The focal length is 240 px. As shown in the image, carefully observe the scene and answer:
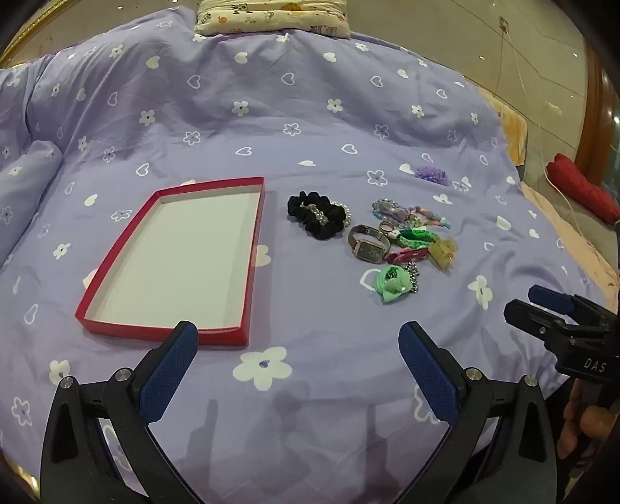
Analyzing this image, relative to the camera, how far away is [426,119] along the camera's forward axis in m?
0.537

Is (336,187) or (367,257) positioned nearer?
(367,257)

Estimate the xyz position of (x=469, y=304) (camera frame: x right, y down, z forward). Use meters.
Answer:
(0.177, 0.051, 0.198)

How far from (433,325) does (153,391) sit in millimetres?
212

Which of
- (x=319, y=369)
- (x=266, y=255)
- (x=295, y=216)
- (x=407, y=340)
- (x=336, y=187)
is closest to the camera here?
(x=407, y=340)

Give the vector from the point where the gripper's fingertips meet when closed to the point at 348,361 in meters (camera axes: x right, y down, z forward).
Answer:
(0.038, 0.046, 0.037)

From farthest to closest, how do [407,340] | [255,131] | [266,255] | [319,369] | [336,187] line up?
[255,131] → [336,187] → [266,255] → [319,369] → [407,340]

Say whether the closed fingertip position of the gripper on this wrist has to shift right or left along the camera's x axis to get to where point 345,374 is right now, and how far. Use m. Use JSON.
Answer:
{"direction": "right", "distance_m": 0.034}

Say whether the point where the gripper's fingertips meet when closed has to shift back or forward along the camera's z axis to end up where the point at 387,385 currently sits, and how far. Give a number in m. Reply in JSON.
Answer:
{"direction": "forward", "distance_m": 0.020}

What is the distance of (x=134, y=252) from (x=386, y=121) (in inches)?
25.51

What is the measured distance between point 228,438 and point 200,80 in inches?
25.77

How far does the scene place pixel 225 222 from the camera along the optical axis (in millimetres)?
337

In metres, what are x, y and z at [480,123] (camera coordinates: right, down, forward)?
(0.611, -0.446, 0.538)

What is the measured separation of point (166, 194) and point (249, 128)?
0.262m

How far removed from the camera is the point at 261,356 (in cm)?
16.9

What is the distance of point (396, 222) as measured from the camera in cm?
33.9

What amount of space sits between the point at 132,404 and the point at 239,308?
0.179 m

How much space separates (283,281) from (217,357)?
109 mm

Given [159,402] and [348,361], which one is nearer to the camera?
[159,402]

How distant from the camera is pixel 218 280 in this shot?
25.4 centimetres

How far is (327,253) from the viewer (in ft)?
0.950

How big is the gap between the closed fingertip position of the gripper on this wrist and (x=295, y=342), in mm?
72

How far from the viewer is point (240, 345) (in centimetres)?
18.9

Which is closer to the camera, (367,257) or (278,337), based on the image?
(278,337)

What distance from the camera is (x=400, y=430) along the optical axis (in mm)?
127

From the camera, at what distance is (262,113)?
0.517 m

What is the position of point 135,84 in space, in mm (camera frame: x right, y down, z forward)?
(-405, -422, 371)
